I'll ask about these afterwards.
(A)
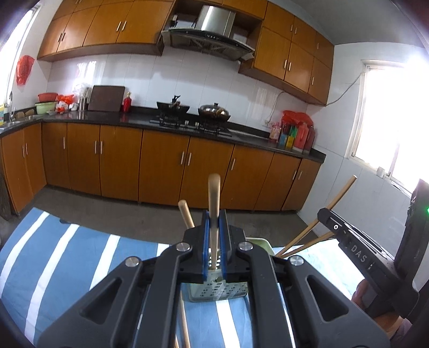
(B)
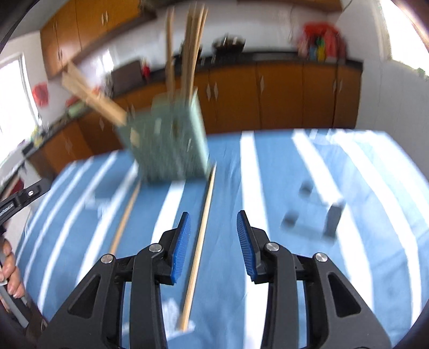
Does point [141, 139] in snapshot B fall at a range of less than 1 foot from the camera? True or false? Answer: True.
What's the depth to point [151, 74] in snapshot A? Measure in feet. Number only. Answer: 5
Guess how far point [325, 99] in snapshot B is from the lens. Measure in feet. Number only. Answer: 4
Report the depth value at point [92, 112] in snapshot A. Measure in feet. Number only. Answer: 4
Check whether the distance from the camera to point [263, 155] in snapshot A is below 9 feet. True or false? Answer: True.
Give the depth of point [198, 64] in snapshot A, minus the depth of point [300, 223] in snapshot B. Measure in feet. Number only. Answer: 4
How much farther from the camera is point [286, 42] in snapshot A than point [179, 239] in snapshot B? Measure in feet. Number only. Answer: 4
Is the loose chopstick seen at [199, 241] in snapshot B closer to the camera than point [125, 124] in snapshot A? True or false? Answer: True.
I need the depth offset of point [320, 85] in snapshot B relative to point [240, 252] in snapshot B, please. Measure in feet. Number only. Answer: 3
